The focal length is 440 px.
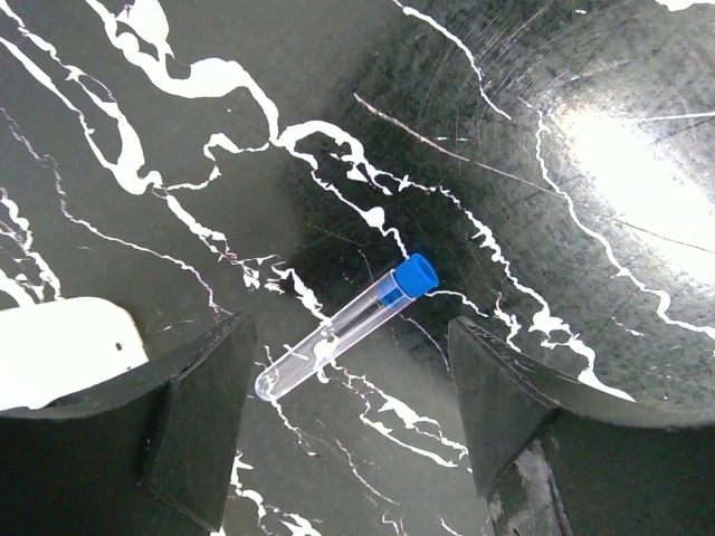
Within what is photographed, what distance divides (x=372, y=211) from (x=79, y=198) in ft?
0.38

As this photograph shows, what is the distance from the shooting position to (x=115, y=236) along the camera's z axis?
0.17 metres

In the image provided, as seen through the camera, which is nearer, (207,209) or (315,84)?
(315,84)

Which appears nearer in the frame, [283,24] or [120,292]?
[283,24]

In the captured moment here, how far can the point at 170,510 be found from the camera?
82mm

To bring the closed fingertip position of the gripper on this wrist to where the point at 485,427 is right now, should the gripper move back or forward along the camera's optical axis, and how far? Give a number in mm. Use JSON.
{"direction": "back", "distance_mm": 38}

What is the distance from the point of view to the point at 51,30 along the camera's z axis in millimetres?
147

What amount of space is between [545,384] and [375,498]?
132 mm

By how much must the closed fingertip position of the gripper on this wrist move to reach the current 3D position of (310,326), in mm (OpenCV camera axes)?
(-17, 2, 19)

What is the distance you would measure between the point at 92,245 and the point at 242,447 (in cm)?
10.8

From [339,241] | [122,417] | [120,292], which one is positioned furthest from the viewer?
[120,292]

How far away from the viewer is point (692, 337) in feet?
0.47

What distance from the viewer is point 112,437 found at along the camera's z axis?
0.06 meters

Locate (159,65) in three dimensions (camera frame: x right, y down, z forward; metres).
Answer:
(-0.067, -0.069, 0.144)

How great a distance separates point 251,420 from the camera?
19.0 centimetres

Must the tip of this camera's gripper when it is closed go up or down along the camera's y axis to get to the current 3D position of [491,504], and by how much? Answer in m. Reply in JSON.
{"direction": "down", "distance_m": 0.038}

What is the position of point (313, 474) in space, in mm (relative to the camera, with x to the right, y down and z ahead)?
(-20, 90, 194)

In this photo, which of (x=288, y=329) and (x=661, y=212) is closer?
(x=661, y=212)

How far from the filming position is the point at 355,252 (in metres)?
0.15

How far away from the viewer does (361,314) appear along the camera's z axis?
161 mm

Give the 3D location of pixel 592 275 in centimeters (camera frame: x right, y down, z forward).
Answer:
(7.6, 0.1, 14.1)

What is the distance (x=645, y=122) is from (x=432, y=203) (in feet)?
0.21

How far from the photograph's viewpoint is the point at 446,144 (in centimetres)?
13.6

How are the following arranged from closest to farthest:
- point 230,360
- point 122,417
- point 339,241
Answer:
point 122,417, point 230,360, point 339,241

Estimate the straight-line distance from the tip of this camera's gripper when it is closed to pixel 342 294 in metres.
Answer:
0.02

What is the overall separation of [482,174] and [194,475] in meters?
0.11
